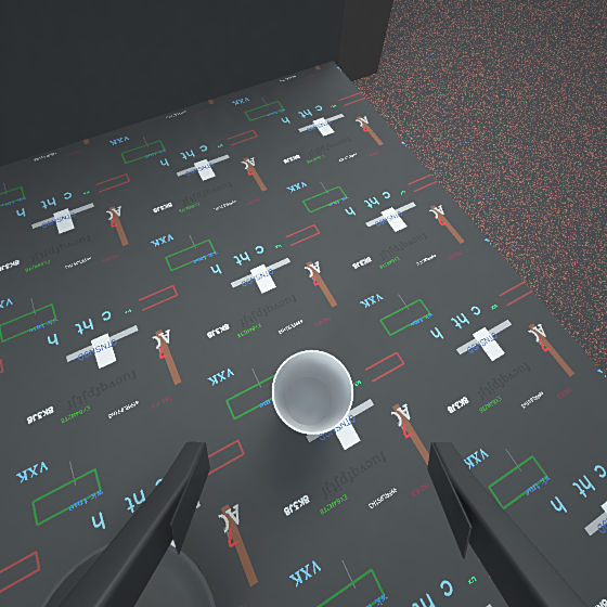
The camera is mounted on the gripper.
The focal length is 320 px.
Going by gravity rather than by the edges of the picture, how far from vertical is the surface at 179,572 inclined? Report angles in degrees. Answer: approximately 52 degrees
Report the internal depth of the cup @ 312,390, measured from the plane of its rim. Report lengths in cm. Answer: approximately 9.7 centimeters
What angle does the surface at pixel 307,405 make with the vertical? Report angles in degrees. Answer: approximately 90 degrees
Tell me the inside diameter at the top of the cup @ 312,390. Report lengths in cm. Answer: approximately 7.0 centimeters
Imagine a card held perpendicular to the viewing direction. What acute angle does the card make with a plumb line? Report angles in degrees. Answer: approximately 68 degrees
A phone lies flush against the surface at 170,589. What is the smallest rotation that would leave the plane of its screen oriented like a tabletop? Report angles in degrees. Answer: approximately 4 degrees
